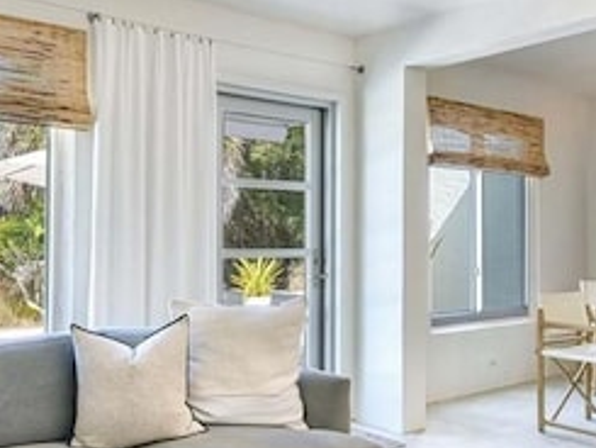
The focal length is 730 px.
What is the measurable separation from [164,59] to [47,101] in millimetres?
696

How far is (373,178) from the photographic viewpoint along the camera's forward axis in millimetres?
4711

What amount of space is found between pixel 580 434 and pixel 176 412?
9.24 feet

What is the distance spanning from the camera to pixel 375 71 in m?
4.73

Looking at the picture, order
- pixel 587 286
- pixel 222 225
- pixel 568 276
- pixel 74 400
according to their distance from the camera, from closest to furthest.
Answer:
pixel 74 400
pixel 222 225
pixel 587 286
pixel 568 276

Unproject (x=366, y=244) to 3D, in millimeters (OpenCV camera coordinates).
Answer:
(432, 129, 4743)

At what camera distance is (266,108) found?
4563 mm

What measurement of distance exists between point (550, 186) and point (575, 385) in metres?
2.05

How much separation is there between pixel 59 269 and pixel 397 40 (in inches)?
97.6

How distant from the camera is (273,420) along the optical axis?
3.03m

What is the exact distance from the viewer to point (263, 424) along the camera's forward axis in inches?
118

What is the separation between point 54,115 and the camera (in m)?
3.47

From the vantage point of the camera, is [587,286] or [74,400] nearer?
[74,400]

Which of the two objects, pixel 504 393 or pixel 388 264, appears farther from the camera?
pixel 504 393

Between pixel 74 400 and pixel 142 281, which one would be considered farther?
pixel 142 281

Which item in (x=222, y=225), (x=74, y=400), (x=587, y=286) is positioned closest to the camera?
(x=74, y=400)

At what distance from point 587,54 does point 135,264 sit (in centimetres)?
353

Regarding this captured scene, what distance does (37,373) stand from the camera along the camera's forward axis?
9.15 ft

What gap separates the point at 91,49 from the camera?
3.62 metres

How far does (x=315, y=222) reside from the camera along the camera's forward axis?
15.7 ft

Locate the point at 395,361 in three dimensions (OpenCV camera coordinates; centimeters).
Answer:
(59, 84, 458)

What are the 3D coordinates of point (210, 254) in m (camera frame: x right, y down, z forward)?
(-0.48, 0.16, 4.00)

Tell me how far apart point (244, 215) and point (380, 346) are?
1.20 metres
